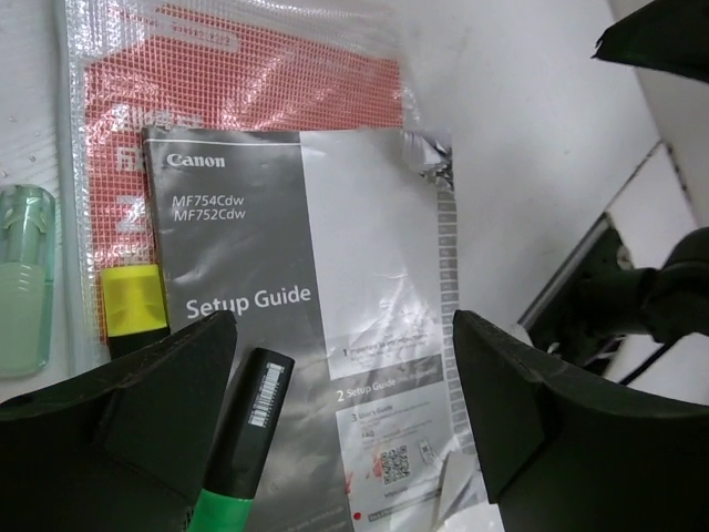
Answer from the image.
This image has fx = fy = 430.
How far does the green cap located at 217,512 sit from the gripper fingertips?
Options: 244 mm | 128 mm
128 mm
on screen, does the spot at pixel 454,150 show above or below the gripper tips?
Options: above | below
above
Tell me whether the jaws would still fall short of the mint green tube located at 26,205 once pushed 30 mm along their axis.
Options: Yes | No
Yes
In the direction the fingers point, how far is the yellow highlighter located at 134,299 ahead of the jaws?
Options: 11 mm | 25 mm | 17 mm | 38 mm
38 mm
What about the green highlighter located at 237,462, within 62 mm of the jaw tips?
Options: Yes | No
No
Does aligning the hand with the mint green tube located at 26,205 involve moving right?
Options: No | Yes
No
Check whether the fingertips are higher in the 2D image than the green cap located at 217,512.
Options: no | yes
yes
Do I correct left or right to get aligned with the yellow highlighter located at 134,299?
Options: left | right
left
